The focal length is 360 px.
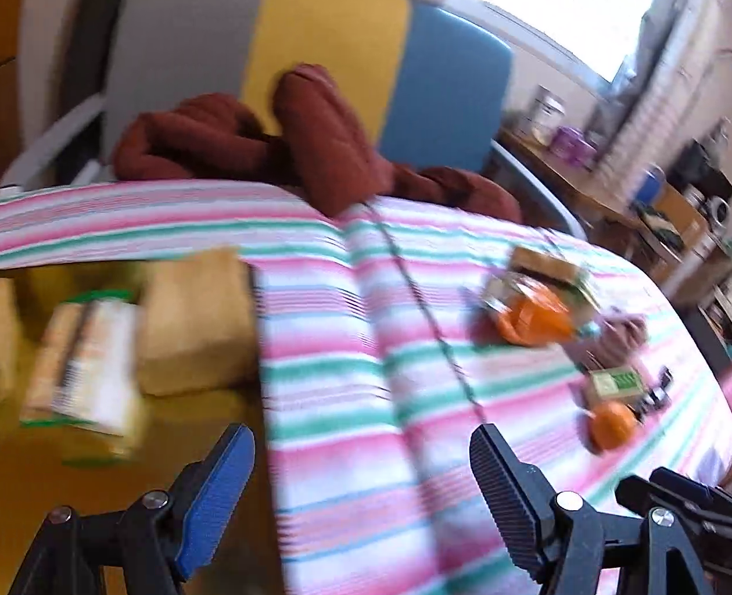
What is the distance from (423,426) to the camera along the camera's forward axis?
0.805 feet

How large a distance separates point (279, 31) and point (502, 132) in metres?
0.883

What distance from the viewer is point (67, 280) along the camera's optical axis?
20.1cm

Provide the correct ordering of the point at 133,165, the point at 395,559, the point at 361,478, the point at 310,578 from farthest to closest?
the point at 133,165, the point at 361,478, the point at 395,559, the point at 310,578

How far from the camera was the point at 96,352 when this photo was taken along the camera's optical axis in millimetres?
169

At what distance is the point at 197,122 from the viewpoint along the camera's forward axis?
1.197ft

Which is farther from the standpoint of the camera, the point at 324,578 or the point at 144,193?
the point at 144,193

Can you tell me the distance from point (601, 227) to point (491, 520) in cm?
149.2

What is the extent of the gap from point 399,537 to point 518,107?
1.523 metres

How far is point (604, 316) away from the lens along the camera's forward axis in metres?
0.348

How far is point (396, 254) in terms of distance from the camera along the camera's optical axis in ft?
1.246

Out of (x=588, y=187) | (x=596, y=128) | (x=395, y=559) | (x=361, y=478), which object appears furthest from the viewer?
(x=596, y=128)

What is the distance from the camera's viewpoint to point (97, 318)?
0.185 metres

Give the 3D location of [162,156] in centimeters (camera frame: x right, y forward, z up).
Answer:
(-25.6, 37.7, 18.6)

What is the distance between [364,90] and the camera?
2.678 feet

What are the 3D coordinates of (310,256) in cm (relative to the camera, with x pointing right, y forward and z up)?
(-5.3, 34.2, 4.0)

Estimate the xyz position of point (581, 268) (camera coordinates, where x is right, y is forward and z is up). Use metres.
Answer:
(0.251, 0.361, 0.038)

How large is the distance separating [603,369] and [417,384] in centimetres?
24.8

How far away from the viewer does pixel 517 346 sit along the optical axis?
34.4 cm

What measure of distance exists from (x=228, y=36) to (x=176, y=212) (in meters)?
0.633

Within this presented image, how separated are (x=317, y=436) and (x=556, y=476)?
20.2 centimetres

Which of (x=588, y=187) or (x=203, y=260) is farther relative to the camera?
(x=588, y=187)
